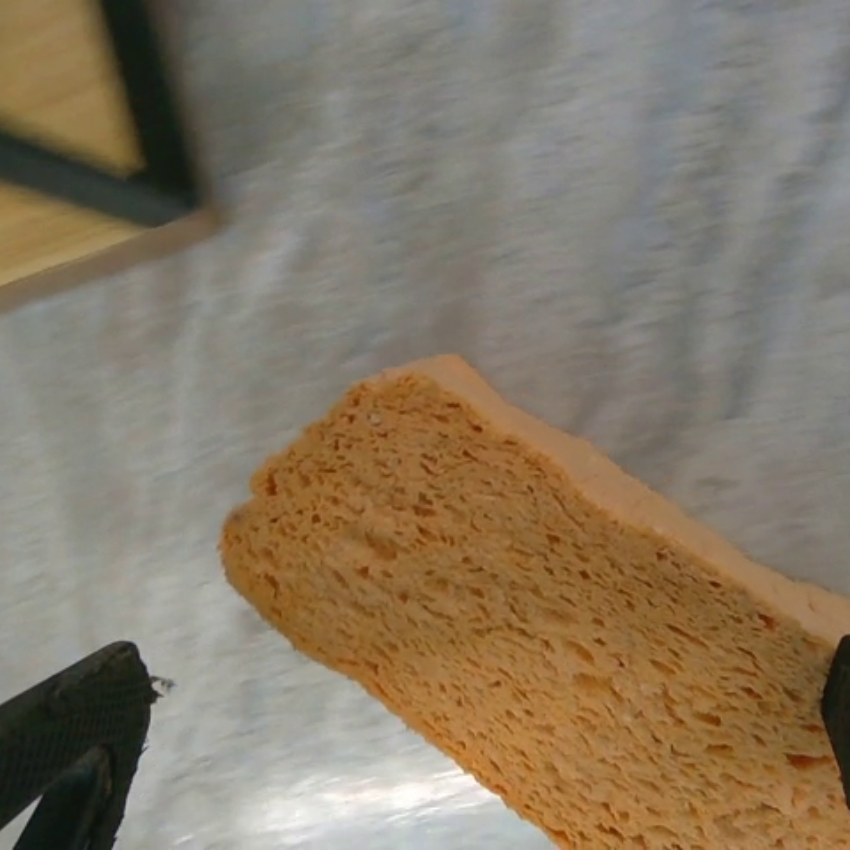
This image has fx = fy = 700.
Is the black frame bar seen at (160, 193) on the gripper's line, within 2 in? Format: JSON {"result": false}
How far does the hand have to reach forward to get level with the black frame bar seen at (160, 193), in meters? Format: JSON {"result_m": 0.051}
